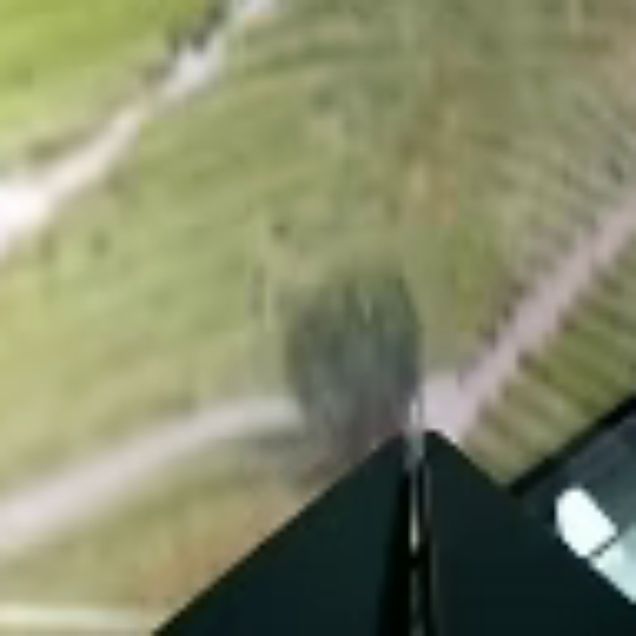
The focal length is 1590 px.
Give me the range from the camera to the spot at (x=599, y=142).
a: 20 inches b: 44 inches c: 96 inches d: 207 inches
a: 20 inches
Could you estimate how far the spot at (x=255, y=308) is from the camera?
a: 11 inches b: 17 inches
b: 17 inches
Quick one: depth of the spot at (x=586, y=500)?
a: 32 inches b: 21 inches
b: 21 inches
Measure how much further back the spot at (x=400, y=248) is relative to the spot at (x=16, y=255).
a: 7 inches b: 4 inches
b: 4 inches
farther from camera: the spot at (x=553, y=506) or the spot at (x=122, y=546)?
a: the spot at (x=122, y=546) b: the spot at (x=553, y=506)
b: the spot at (x=553, y=506)
What is the true 3D distance from the spot at (x=122, y=546) to the spot at (x=255, y=308)?
a: 6 inches b: 3 inches
b: 3 inches
